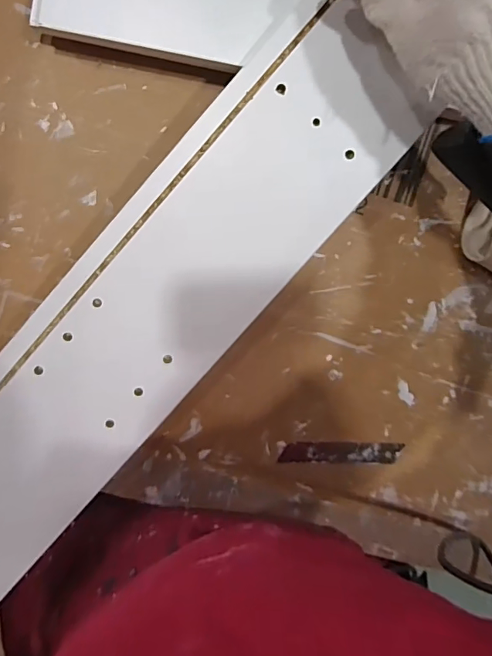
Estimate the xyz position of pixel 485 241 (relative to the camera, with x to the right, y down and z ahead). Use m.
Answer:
(0.180, -0.070, 0.368)

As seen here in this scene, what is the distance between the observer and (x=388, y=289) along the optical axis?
0.380 metres

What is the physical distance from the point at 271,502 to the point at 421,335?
7.04 inches

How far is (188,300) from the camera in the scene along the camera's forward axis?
32.1 centimetres

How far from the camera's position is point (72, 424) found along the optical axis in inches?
13.25

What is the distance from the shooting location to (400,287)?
38.1 centimetres

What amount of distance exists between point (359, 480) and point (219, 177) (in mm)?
268

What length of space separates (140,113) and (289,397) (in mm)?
247

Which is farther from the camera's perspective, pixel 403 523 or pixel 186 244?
pixel 403 523

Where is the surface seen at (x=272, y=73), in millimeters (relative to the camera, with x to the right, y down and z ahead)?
(17, -166, 278)

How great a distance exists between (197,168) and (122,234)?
0.068 m

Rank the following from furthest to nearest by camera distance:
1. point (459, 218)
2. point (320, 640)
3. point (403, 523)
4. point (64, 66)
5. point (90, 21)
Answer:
point (403, 523) → point (459, 218) → point (64, 66) → point (90, 21) → point (320, 640)

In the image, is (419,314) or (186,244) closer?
(186,244)

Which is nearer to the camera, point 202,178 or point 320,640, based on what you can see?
point 320,640

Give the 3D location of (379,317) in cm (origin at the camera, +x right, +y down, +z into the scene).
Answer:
(10.4, -1.2, 38.5)

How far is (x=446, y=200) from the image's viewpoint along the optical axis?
0.370 meters

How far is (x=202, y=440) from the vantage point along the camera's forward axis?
380 mm

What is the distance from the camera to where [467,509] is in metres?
0.435

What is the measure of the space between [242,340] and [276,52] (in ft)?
0.681

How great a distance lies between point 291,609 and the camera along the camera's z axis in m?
0.228

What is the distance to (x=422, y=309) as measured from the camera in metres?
0.388

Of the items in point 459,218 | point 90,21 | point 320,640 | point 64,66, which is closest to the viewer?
point 320,640

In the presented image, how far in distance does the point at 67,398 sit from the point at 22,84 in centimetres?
22.8
